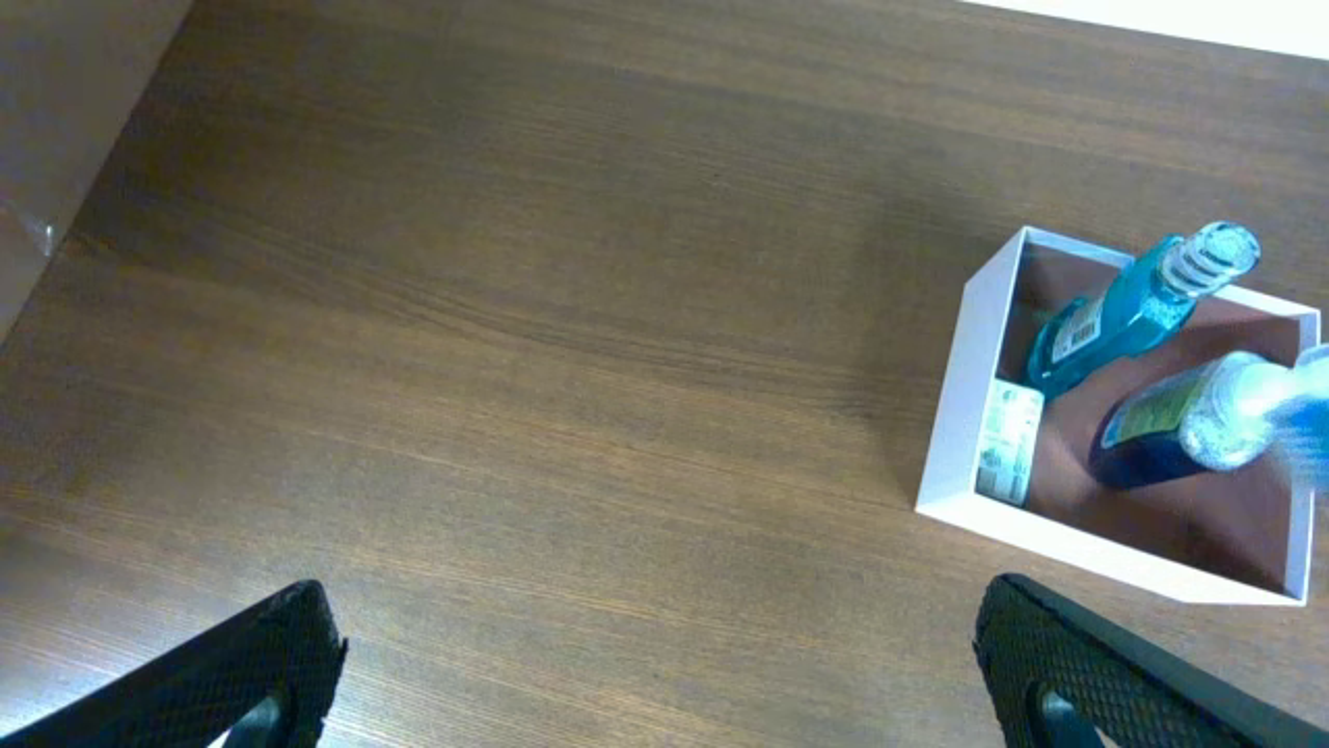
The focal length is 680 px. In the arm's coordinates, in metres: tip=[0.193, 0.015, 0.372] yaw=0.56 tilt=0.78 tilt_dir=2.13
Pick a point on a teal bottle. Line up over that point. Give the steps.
Teal bottle: pixel (1118, 323)
Spot straight below the gripper: (664, 604)
Offset right in the image ≈ 0.275 m
Offset up in the image ≈ 0.163 m
Image right, in the arm's axes = (cos(yaw), sin(yaw)) = (cos(0.56), sin(0.56)) = (0.847, 0.531)
Image up, in the arm's axes = (-sin(yaw), cos(yaw)) = (-0.531, 0.847)
Move = offset right × image right + offset up × image up = 0.275 × (0.847, 0.531) + 0.163 × (-0.531, 0.847) = (0.146, 0.284) m
New position = tip + move = (0.193, 0.015) + (0.146, 0.284) = (0.339, 0.299) m
Distance to move = √(0.146² + 0.284²) = 0.319 m
Lined up before the move (within 0.02 m)? 0.319 ≥ 0.02, so no
